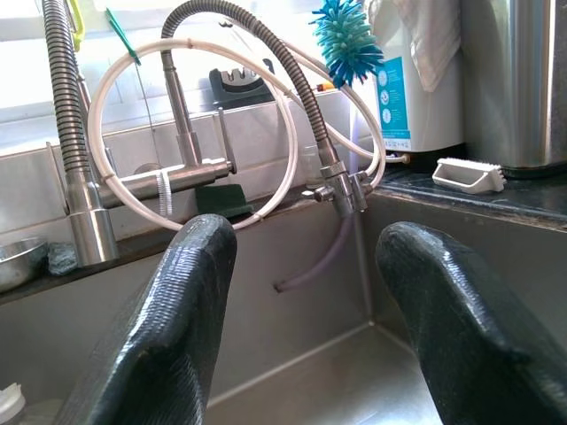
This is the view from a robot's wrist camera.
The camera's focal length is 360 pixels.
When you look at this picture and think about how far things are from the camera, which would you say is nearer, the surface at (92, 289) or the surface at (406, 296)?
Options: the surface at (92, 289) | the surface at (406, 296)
the surface at (406, 296)

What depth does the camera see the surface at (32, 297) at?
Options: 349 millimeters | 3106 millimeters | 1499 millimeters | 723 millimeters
349 millimeters

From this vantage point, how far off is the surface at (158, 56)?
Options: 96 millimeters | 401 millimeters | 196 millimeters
401 millimeters

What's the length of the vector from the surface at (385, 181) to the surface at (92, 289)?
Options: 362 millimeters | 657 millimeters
362 millimeters

